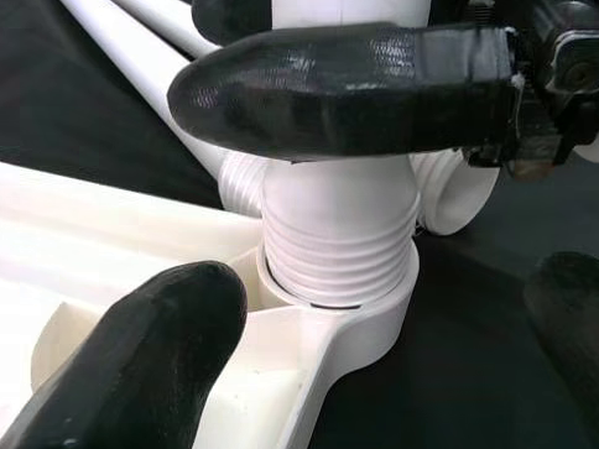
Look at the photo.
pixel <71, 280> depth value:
18.4 centimeters
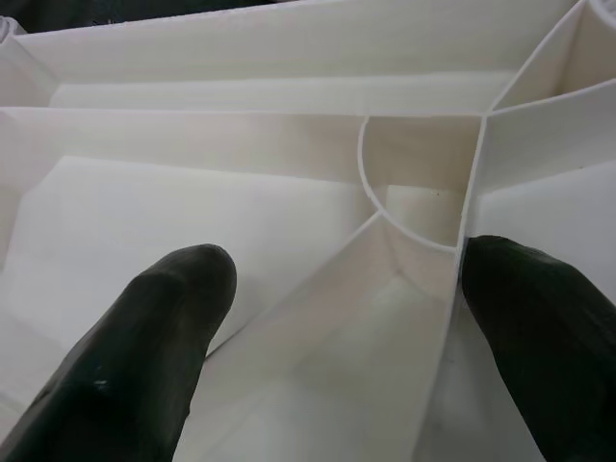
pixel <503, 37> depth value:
11.0 centimeters
